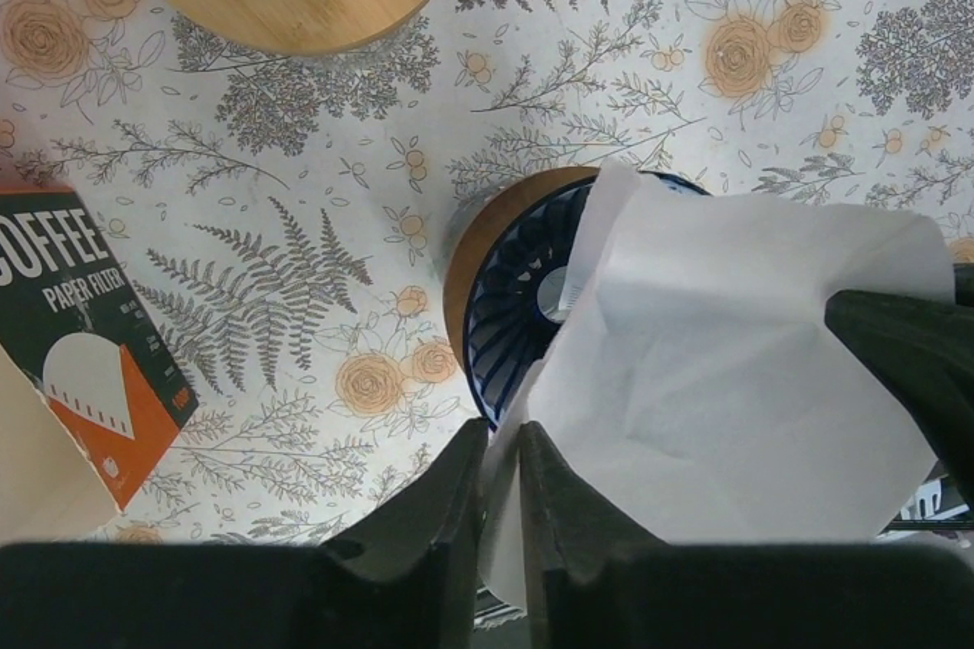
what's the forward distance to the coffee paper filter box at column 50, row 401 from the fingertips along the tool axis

About 5.0 centimetres

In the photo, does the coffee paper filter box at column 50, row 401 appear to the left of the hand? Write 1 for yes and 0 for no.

1

